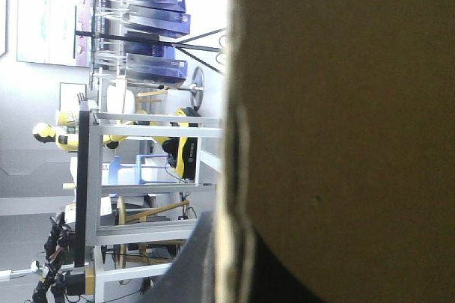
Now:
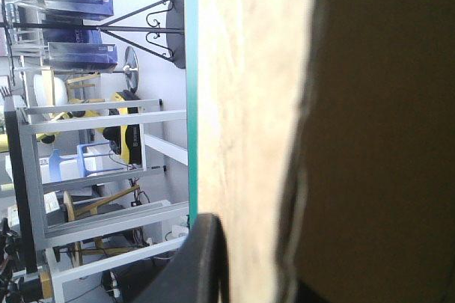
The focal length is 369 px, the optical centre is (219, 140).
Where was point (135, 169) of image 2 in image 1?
[186, 183]
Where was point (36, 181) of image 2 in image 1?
[96, 179]
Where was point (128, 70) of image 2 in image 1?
[194, 89]
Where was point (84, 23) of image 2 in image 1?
[161, 39]
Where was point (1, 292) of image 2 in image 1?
[48, 281]
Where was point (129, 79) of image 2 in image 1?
[194, 97]
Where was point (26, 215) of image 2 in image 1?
[82, 210]
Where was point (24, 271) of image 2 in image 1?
[71, 265]
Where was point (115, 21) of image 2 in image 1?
[190, 40]
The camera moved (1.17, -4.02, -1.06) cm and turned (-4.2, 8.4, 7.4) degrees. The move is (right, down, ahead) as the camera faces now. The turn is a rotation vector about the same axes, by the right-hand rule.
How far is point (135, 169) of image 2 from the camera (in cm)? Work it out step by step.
Same point in image 1: (186, 183)
Lens distortion: small
With the camera's turn undone = (186, 183) rotated by (4.2, -8.4, -7.4) degrees = (135, 164)
Shift in y = 164 - 169 = -5 px, too small to triangulate
Depth: about 372.2 cm
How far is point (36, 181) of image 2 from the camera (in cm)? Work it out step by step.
Same point in image 1: (96, 179)
Lens distortion: small
With the camera's turn undone = (96, 179) rotated by (4.2, -8.4, -7.4) degrees = (38, 173)
Shift in y = 173 - 181 = -8 px, too small to triangulate
Depth: about 198.2 cm
